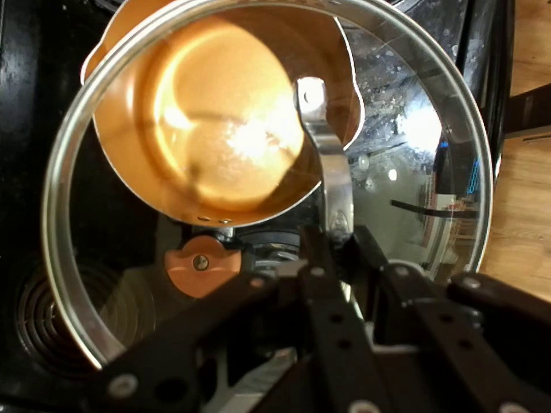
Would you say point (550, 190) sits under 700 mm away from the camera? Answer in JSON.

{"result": false}

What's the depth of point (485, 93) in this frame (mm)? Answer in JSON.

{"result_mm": 514}

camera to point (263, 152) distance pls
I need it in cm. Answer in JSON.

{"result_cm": 48.2}

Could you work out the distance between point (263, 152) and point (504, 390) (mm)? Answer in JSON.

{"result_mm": 421}

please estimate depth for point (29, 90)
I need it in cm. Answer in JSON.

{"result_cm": 49.4}

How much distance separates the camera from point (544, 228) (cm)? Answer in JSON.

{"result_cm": 137.6}

